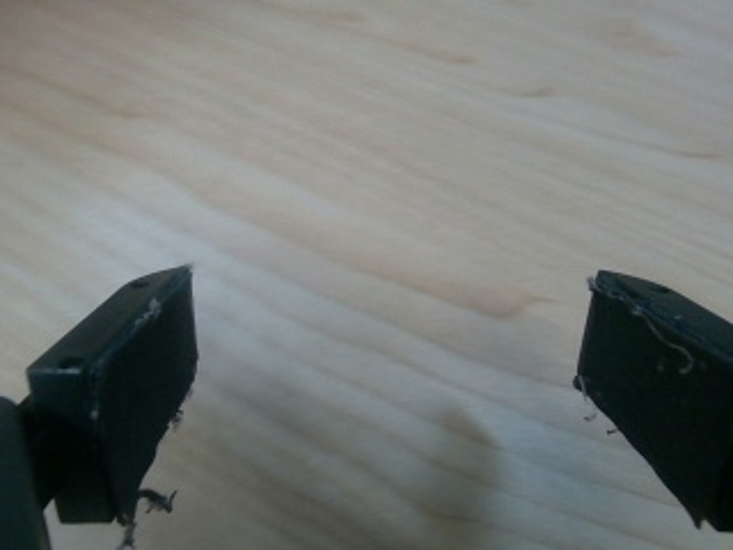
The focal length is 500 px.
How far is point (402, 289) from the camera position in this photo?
0.136 meters

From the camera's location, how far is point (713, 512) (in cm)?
7.0

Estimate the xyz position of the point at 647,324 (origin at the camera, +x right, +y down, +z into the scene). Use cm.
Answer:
(4.4, 0.8, 8.0)

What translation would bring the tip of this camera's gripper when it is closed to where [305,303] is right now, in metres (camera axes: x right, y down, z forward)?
(-0.018, 0.001, 0.016)

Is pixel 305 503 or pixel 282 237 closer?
pixel 305 503

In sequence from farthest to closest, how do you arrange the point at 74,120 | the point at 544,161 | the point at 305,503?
the point at 544,161
the point at 74,120
the point at 305,503

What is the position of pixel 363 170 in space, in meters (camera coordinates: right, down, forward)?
(-0.001, -0.033, 0.157)

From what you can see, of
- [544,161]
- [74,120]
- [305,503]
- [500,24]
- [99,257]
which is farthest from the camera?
[500,24]

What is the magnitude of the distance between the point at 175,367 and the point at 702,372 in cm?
8.1

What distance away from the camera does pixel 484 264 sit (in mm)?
146

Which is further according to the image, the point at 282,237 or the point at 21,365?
the point at 282,237

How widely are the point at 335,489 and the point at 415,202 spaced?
0.086 metres

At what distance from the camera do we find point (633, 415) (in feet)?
0.278

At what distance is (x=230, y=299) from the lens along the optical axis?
125 mm

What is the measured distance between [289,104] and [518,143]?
0.267 ft

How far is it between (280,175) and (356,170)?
0.024 meters

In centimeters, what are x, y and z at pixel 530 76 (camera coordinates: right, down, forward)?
(6.5, -7.9, 20.2)

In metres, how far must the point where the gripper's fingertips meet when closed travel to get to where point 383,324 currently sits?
0.018

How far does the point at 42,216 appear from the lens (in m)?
0.127

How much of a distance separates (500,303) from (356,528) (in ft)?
0.230

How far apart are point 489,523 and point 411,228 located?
80 millimetres

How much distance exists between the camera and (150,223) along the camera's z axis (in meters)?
0.132

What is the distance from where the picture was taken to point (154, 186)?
0.139 m

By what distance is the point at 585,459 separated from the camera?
0.121m

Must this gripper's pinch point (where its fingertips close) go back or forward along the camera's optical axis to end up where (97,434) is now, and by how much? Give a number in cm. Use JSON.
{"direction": "back", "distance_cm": 5.1}

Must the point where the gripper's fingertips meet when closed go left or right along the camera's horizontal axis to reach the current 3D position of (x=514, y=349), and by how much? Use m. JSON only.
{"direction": "right", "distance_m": 0.036}
